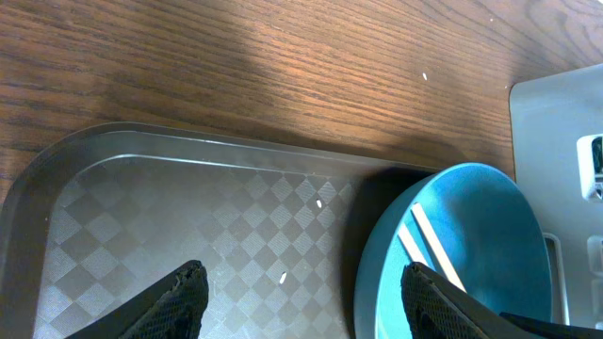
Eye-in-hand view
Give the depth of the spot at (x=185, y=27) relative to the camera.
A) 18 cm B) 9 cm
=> A)
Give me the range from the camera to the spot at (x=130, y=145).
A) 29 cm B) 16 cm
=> B)
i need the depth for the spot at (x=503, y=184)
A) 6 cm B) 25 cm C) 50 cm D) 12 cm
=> B)
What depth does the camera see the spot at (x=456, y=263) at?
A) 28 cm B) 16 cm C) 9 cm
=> A)
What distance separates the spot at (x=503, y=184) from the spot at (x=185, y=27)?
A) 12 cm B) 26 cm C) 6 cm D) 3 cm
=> B)
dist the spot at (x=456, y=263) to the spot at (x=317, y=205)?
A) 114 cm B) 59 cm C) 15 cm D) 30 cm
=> C)
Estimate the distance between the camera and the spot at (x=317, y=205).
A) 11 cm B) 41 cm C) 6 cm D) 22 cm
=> D)
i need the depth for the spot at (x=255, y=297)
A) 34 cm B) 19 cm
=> B)
